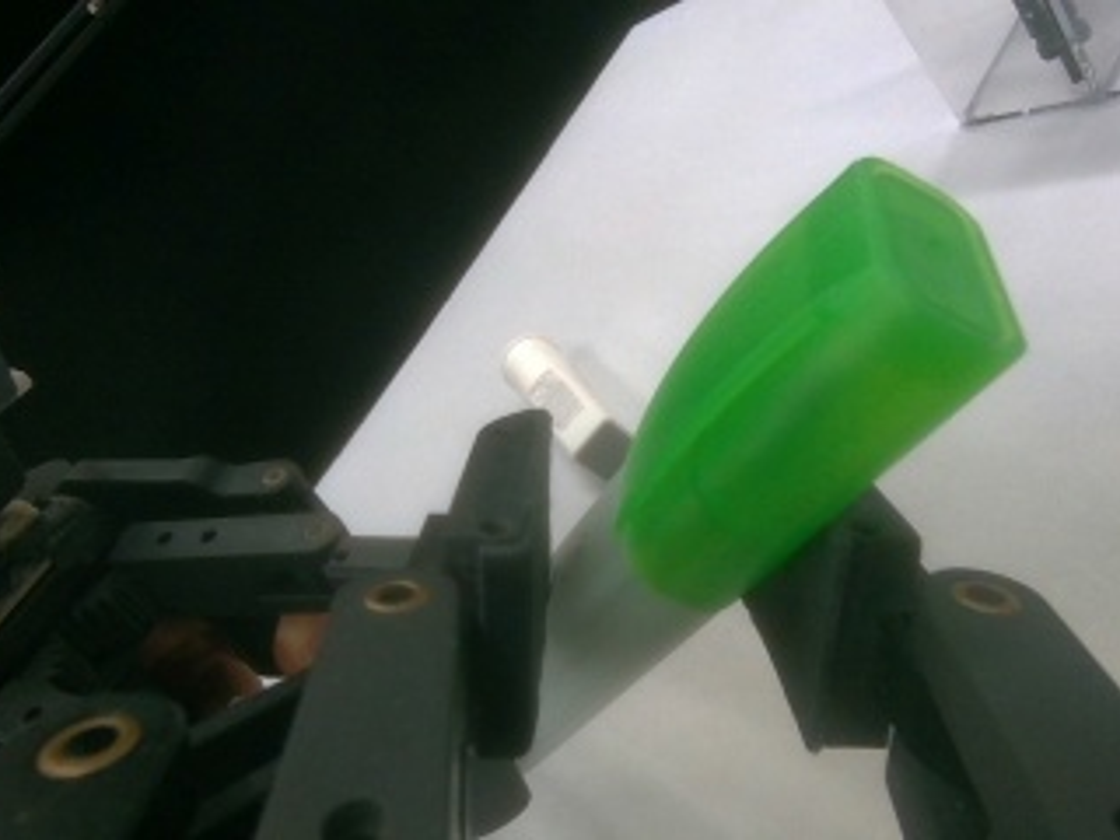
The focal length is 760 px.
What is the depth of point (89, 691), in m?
0.145
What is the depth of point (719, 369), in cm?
6.8
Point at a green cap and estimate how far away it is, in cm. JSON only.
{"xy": [859, 334], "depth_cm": 5.7}
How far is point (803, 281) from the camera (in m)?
0.062
